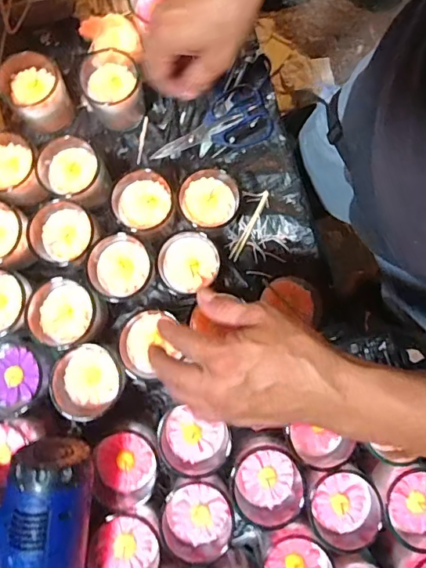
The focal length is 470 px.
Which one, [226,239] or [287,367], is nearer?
[287,367]

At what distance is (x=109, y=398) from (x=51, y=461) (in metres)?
0.102

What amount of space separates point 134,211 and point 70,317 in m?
0.135

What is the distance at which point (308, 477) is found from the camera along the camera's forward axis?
50.4 cm

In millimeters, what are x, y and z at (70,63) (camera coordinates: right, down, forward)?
(-198, -310, 601)

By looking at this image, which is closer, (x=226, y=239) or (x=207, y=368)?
(x=207, y=368)

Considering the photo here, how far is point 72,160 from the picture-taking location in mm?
534

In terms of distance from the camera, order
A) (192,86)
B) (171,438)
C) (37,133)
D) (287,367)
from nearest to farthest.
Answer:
(287,367)
(192,86)
(171,438)
(37,133)

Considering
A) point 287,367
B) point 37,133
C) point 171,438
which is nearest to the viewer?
point 287,367

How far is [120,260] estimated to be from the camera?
0.526m

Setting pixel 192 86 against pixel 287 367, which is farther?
pixel 192 86

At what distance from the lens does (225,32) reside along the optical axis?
36.3 centimetres

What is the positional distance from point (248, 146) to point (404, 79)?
0.300 meters

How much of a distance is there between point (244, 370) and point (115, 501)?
0.258 meters

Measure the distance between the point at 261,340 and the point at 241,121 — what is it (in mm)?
354

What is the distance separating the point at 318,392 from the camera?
340mm

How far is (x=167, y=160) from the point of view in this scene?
0.598 metres

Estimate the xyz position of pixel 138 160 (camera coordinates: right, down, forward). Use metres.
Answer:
(-0.099, -0.169, 0.600)

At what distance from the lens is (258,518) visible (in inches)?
20.12

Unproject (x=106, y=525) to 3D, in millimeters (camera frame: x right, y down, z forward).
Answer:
(-103, 220, 508)

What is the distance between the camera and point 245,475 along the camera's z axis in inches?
20.64

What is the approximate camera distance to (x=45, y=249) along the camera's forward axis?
0.526m

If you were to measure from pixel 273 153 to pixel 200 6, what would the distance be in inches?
10.65
